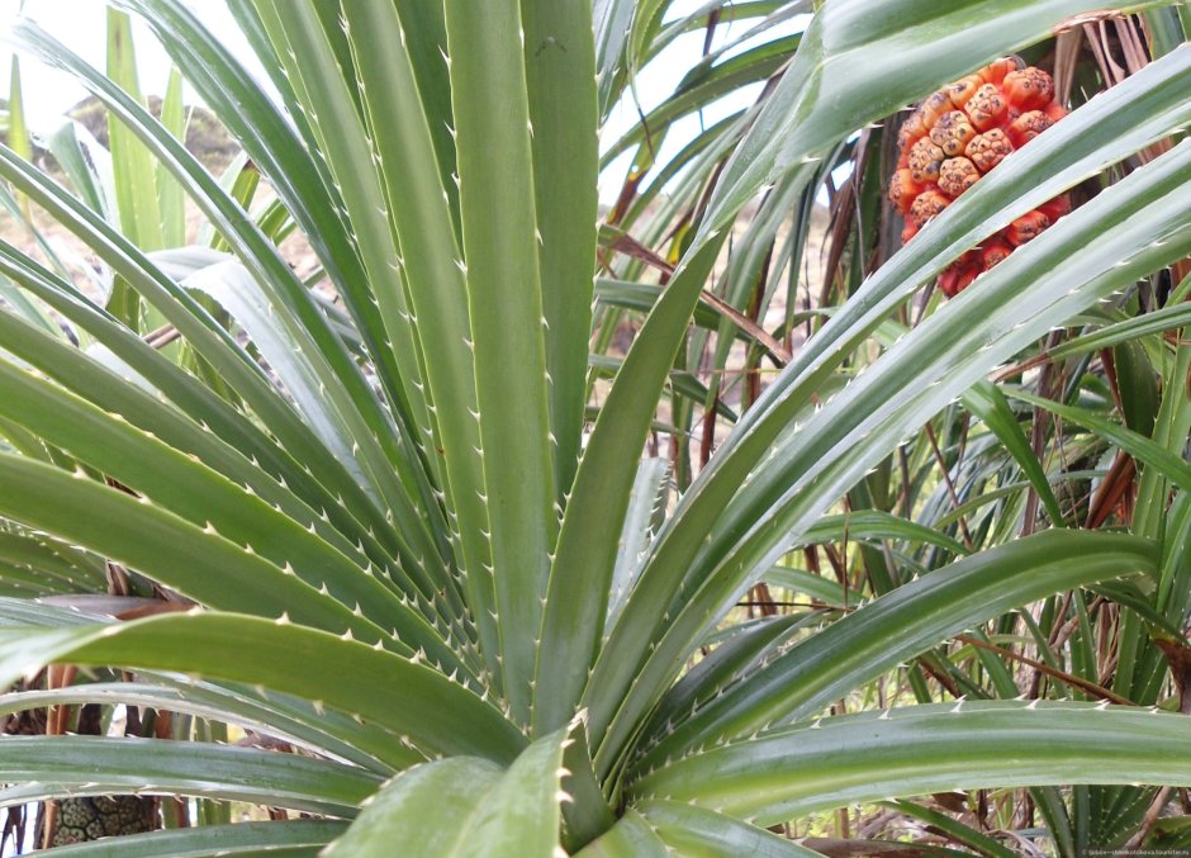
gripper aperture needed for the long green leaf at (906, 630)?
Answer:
~4.6 cm.
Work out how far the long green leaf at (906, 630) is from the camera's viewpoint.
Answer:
~104.8 cm.
